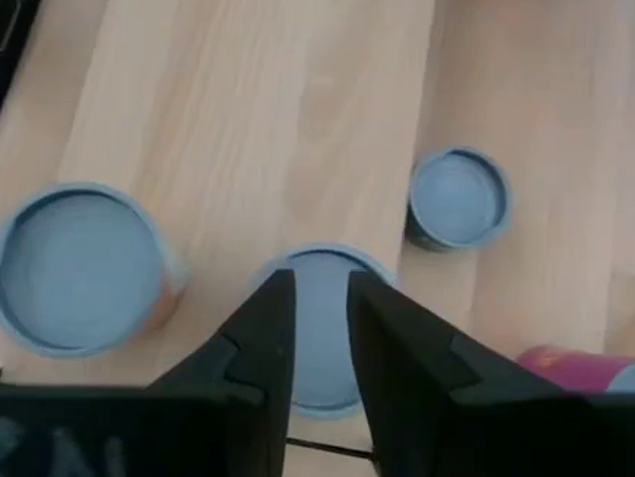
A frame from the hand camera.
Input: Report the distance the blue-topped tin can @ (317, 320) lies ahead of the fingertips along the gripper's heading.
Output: Roughly 6.7cm.
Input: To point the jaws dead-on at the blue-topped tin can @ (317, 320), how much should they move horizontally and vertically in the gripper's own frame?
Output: 0.7cm right; 4.8cm down.
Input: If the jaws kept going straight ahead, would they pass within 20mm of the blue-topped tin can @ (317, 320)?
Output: No.
